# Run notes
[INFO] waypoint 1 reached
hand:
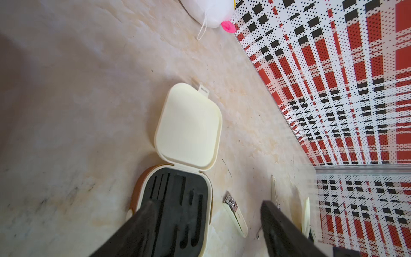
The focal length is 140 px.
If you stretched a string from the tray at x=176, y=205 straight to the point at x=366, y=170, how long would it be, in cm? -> 98.8
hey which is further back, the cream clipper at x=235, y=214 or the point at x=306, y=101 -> point at x=306, y=101
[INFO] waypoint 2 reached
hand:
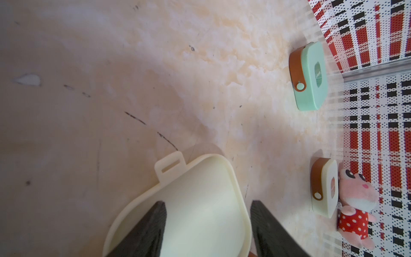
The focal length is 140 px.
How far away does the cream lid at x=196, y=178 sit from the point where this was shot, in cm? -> 12.1
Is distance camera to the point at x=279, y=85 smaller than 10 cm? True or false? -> false
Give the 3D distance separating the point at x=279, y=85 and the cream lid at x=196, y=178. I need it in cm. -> 18.9
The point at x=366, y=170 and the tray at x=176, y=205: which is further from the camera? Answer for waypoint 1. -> point at x=366, y=170
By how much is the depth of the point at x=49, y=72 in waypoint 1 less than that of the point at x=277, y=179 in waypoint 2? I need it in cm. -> 8.4
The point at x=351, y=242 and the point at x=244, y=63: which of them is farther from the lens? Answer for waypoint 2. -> point at x=351, y=242
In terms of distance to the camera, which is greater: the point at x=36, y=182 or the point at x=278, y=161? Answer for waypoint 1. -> point at x=278, y=161
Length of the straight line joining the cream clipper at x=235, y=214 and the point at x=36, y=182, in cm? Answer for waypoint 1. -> 25.7
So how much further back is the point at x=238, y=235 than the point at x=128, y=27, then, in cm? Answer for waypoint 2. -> 5.7
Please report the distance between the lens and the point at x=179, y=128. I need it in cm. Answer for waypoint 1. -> 19.4
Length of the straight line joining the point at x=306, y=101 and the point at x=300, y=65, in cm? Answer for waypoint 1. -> 16.0
